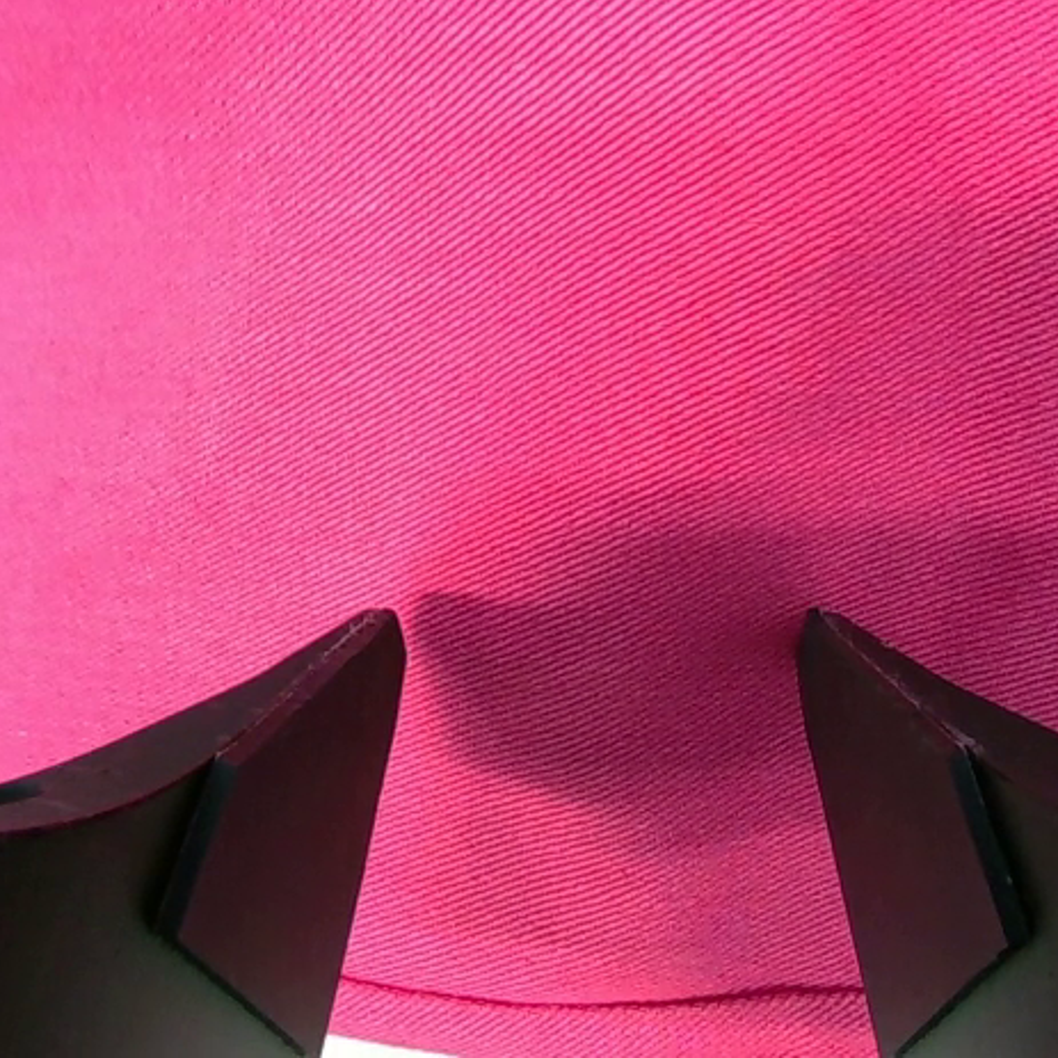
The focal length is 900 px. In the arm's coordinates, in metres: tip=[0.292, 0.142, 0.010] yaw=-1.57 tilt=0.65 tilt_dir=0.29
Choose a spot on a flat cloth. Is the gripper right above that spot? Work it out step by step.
Flat cloth: at (604, 261)
Spot straight below the gripper: (599, 626)
Error right in the picture ≈ 0.000 m
Error up in the picture ≈ 0.059 m
Picture right, in the arm's axes = (cos(yaw), sin(yaw)) = (cos(-1.57), sin(-1.57)) = (0.001, -1.000)
Picture up, in the arm's axes = (-sin(yaw), cos(yaw)) = (1.000, 0.001)
Move = error right · picture right + error up · picture up = 0.000 · (0.001, -1.000) + 0.059 · (1.000, 0.001) = (0.059, 0.000) m
New position = tip + move = (0.292, 0.142) + (0.059, 0.000) = (0.351, 0.142) m
Length of the move = √(0.059² + 0.000²) = 0.059 m
Lined up (within 0.02 m)? 0.059 ≥ 0.02, so no
